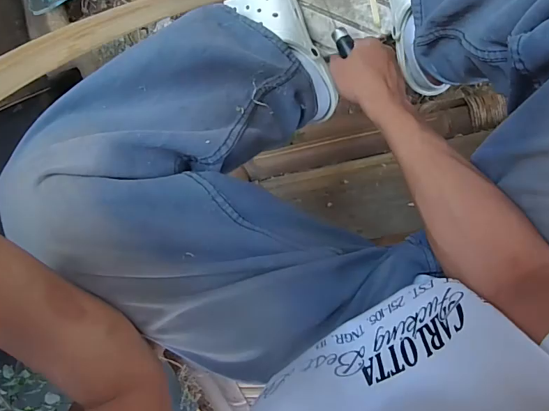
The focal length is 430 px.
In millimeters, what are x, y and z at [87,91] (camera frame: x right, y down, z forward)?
(-161, -93, 332)

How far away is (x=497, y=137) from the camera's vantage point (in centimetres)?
28.5

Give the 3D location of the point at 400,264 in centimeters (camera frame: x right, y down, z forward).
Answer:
(10.7, 5.2, 35.5)

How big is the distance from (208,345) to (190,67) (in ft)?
0.86

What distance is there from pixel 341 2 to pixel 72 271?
50.6 centimetres

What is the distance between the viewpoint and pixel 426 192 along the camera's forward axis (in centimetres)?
33.8

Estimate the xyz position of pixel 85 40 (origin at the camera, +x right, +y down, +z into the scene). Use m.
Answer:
(-0.102, -0.084, 0.200)

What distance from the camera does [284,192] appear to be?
0.91 m

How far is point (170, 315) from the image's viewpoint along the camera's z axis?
30.4cm

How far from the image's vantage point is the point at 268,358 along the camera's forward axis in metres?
0.34

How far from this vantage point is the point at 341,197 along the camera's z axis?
2.946 feet

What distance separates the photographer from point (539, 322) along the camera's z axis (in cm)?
20.9

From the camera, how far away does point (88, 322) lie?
24.6 centimetres

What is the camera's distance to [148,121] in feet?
1.17

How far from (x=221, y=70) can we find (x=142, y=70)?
9.8cm

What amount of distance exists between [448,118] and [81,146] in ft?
2.27
